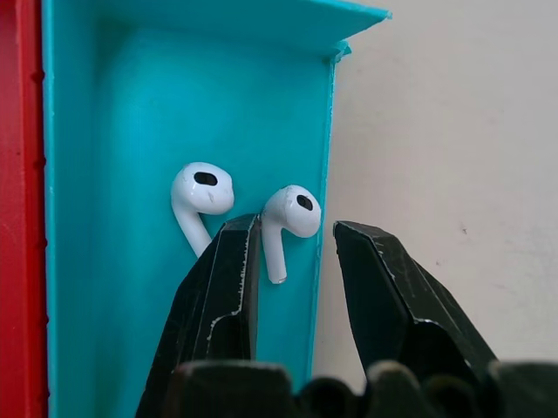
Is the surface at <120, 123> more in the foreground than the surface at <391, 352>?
No.

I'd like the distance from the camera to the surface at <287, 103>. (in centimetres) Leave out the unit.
12.4

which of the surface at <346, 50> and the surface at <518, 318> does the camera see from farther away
surface at <518, 318>

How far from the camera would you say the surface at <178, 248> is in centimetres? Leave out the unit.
11.3

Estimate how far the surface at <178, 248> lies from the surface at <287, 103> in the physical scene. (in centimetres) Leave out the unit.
6.4

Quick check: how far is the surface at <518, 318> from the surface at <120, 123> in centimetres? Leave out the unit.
18.1

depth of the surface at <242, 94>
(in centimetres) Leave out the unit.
11.7

